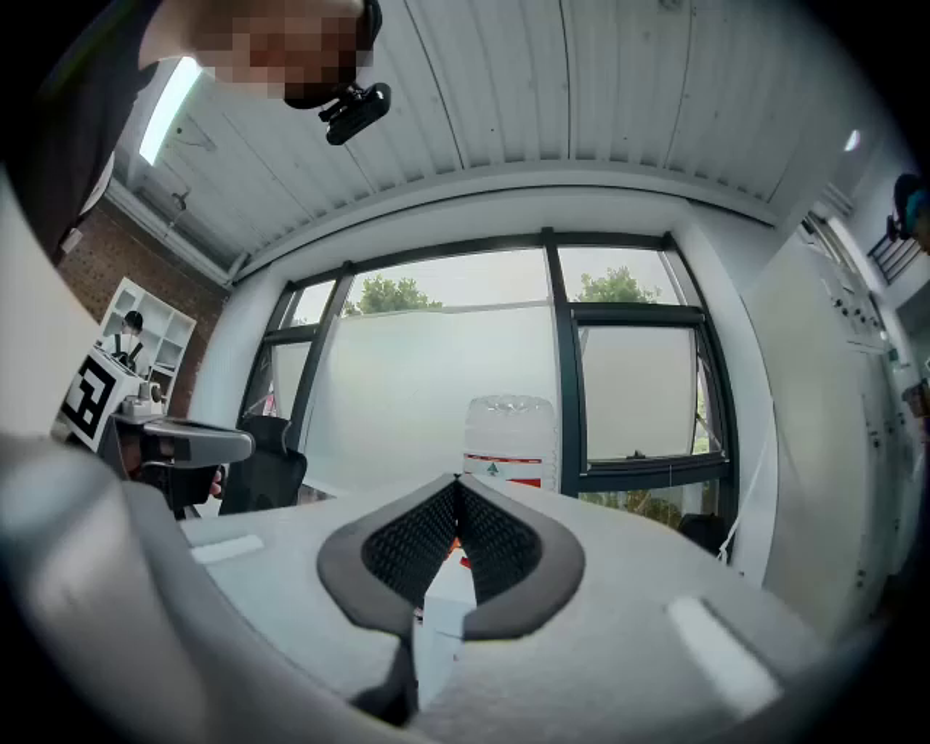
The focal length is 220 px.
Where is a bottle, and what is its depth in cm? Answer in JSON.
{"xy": [510, 443], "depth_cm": 47.3}
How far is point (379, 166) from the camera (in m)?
1.157
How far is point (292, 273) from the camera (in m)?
1.829
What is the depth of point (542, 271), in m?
1.282
